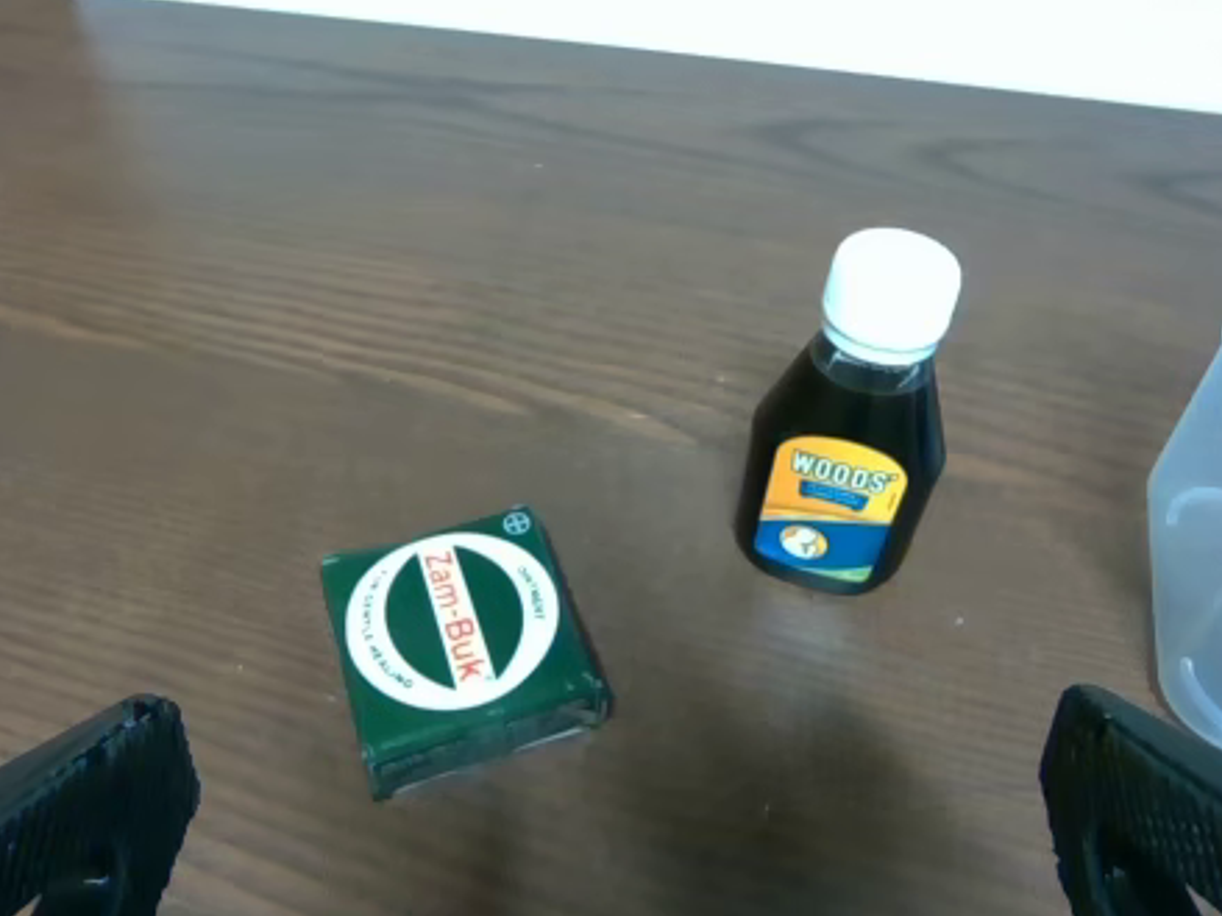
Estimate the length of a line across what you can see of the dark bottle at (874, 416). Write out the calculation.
Physical size ~ 4.6 cm
Opposite edges: (782, 378), (941, 445)
Apparent size = sqrt((941 - 782)**2 + (445 - 378)**2) = 173 px
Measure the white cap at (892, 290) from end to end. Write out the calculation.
Physical size ~ 3.2 cm
Opposite edges: (875, 359), (907, 232)
Apparent size = sqrt((907 - 875)**2 + (359 - 232)**2) = 131 px
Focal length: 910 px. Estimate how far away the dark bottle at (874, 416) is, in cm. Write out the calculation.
Distance = focal length * physical size / apparent size = 910 * 4.6 / 173 = 24.2 cm
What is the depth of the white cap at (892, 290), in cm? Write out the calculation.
Distance = focal length * physical size / apparent size = 910 * 3.2 / 131 = 22.2 cm
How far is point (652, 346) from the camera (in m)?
0.37
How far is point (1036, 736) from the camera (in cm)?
24.8
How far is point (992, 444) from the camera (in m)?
0.33
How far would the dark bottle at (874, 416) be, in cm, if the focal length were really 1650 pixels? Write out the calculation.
Distance = focal length * physical size / apparent size = 1650 * 4.6 / 173 = 43.9 cm
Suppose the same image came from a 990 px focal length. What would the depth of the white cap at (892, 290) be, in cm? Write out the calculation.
Distance = focal length * physical size / apparent size = 990 * 3.2 / 131 = 24.2 cm
